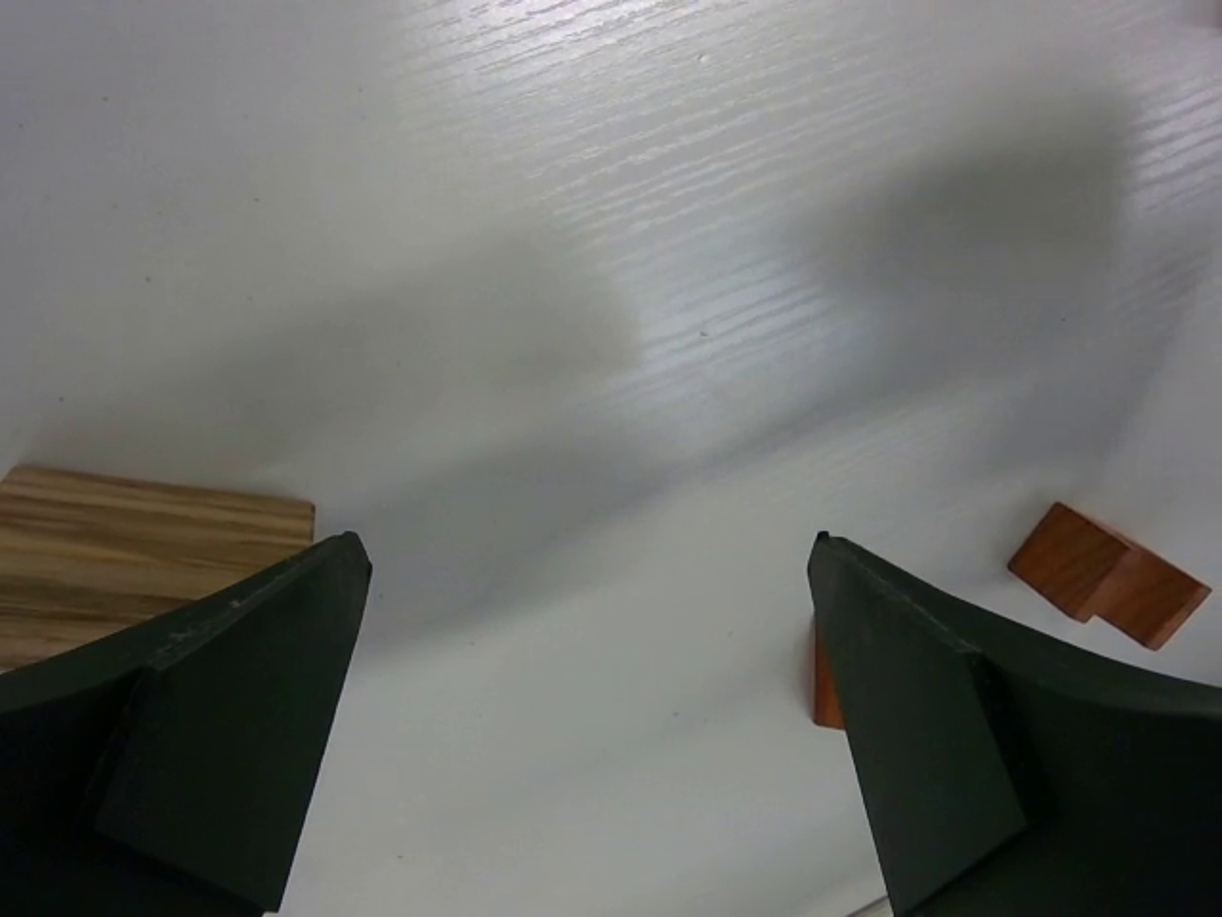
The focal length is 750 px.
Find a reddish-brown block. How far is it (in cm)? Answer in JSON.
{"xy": [1093, 572], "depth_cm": 24.2}
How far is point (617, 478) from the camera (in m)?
0.199
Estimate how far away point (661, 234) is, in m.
0.171
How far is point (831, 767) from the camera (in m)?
0.293
